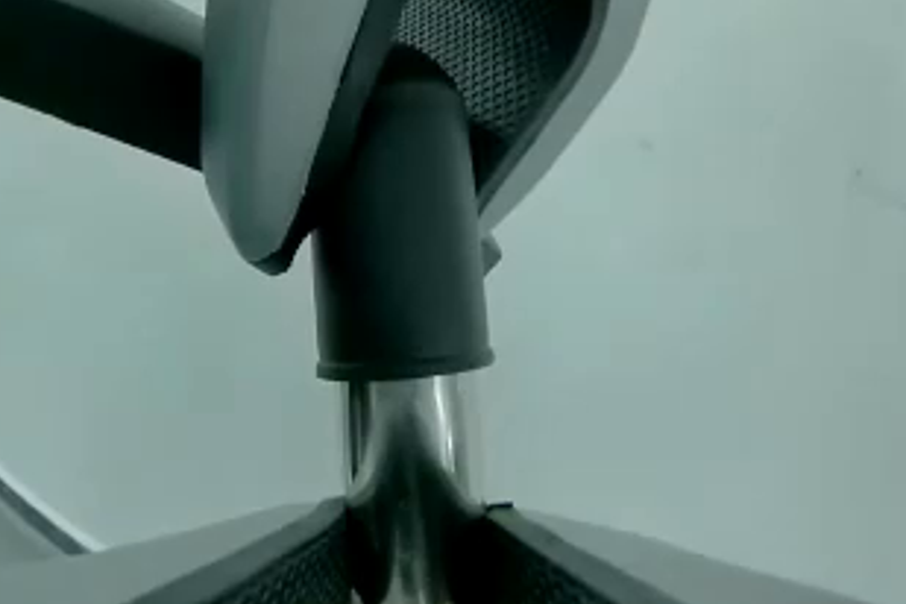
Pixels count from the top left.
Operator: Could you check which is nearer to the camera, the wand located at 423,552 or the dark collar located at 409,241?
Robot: the wand
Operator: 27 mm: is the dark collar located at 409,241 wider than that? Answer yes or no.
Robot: yes
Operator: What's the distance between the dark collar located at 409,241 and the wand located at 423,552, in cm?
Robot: 6.7 cm
